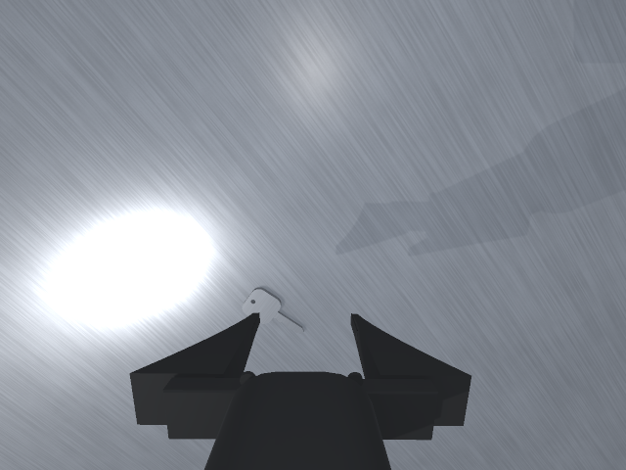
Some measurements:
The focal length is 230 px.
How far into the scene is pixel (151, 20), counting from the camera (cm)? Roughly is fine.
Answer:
15 cm
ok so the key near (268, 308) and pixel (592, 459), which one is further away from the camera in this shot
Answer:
pixel (592, 459)
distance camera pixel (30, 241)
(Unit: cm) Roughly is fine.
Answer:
18 cm
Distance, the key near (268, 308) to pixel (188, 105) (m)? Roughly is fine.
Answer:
0.16 m
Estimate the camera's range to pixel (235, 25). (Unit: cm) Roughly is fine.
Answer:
15 cm
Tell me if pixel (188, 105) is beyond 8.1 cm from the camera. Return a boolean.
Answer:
true
